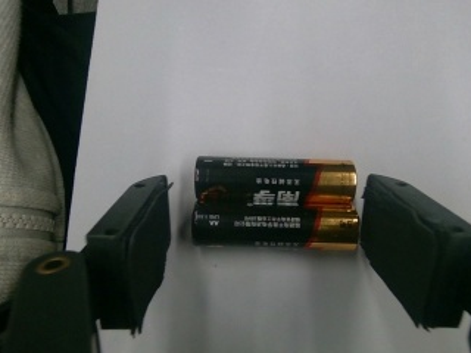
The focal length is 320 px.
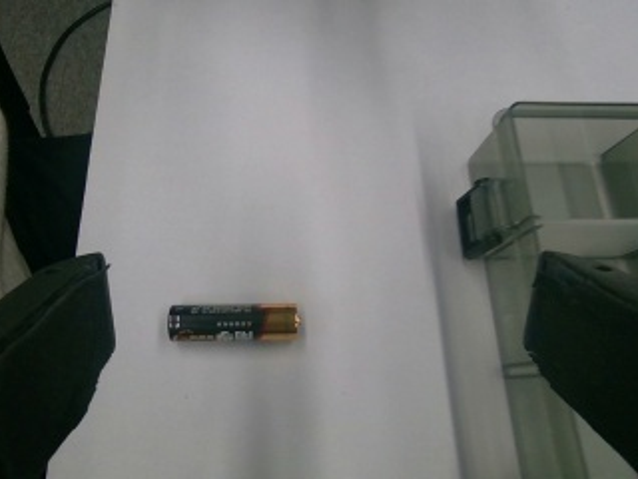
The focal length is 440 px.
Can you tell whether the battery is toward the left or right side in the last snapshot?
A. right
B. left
B.

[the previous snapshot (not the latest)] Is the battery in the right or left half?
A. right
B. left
A.

